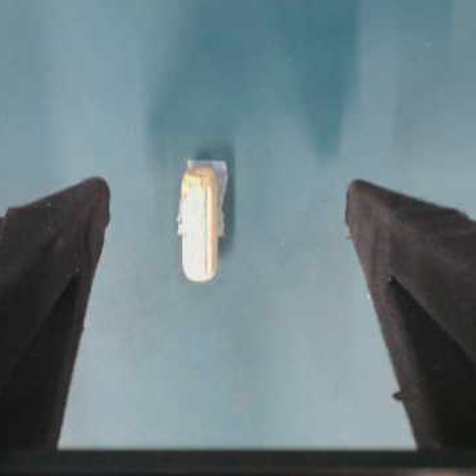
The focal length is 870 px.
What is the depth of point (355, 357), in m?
0.177
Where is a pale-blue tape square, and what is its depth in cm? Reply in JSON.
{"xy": [216, 186], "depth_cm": 15.6}
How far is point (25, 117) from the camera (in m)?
0.157
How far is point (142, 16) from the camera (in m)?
0.151
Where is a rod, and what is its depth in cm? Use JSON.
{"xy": [200, 224], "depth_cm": 15.8}
